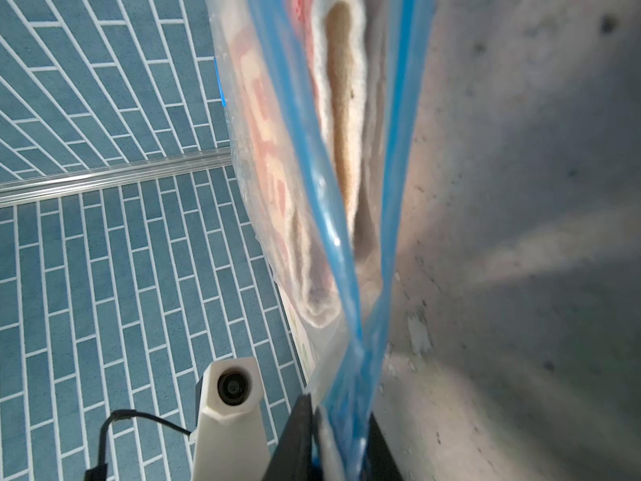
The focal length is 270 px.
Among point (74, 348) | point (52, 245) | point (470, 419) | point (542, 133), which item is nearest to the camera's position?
point (542, 133)

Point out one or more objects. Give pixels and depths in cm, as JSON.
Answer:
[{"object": "zip strip", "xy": [339, 441], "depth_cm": 7.4}]

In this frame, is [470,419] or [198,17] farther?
[198,17]

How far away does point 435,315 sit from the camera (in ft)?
0.309

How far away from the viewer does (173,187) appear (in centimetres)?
69.6

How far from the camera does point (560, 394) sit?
58mm

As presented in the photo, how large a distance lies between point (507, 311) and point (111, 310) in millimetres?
723

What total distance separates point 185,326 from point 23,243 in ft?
1.256

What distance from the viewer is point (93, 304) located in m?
0.580

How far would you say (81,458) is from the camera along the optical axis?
0.494 meters

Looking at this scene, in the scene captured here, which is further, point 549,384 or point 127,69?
point 127,69

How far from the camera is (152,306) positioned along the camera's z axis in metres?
0.598

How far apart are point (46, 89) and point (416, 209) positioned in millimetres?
659

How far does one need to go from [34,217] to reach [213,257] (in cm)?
39.1

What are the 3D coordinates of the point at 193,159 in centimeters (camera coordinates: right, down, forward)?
(-32.6, -19.3, 70.7)

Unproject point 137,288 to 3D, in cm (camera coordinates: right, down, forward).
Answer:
(-40.6, 10.1, 60.4)

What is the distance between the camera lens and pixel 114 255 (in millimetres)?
619

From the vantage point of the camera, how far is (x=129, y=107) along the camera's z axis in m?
0.543
